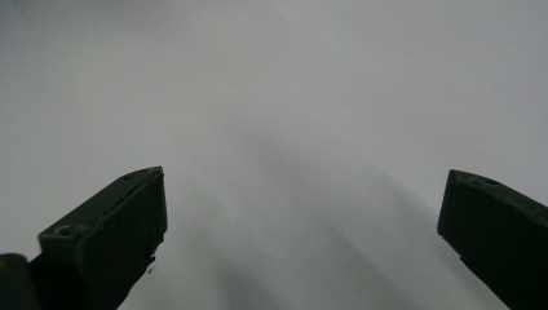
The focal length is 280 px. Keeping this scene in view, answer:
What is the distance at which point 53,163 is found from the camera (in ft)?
0.489

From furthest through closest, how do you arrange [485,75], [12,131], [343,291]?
[485,75] > [12,131] > [343,291]

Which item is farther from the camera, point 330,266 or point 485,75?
point 485,75

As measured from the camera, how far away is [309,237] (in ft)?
0.412

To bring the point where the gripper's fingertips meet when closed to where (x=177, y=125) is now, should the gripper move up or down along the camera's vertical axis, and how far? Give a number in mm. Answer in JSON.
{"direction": "up", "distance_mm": 23}

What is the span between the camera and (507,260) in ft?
0.223

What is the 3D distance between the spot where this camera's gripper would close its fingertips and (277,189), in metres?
0.030

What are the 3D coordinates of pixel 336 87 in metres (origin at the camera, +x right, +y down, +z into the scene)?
(0.041, -0.044, 0.183)

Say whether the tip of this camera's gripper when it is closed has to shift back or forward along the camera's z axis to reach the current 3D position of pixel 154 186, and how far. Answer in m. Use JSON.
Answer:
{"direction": "back", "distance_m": 0.032}

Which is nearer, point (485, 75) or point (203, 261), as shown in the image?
point (203, 261)

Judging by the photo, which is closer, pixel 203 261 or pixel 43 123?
pixel 203 261

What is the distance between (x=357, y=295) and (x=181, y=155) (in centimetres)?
10.8

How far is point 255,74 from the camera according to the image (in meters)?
0.191

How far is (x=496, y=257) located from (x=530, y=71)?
192mm

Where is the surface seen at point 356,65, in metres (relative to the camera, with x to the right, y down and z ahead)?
(0.058, -0.063, 0.197)

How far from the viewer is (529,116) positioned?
0.167 metres

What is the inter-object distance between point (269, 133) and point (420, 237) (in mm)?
91

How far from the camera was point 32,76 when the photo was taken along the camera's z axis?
19.1cm

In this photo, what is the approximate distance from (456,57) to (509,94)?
4.4 centimetres

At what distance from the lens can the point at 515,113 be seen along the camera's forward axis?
6.69 inches

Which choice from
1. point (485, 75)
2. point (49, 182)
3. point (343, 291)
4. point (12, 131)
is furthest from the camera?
point (485, 75)

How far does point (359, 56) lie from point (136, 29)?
0.579 feet

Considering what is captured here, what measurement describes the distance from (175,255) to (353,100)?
133mm

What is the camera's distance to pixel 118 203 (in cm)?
6.7

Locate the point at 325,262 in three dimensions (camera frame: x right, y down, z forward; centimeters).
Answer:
(2.2, 4.6, 11.9)

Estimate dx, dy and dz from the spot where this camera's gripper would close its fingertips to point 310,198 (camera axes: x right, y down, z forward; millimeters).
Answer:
(9, 15, 24)

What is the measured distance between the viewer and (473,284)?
11.3 cm
